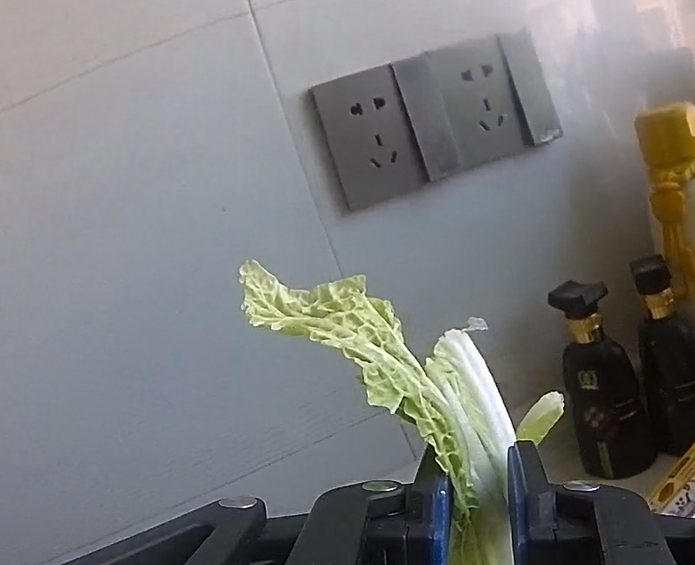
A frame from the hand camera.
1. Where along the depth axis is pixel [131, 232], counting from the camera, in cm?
41.0cm.
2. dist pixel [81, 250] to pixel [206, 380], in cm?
12.1cm.
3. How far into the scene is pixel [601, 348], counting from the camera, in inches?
17.1in.
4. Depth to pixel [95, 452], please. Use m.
0.421m.
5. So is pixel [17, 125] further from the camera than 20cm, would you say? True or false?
True.
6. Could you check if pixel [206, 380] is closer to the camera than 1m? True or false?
True.
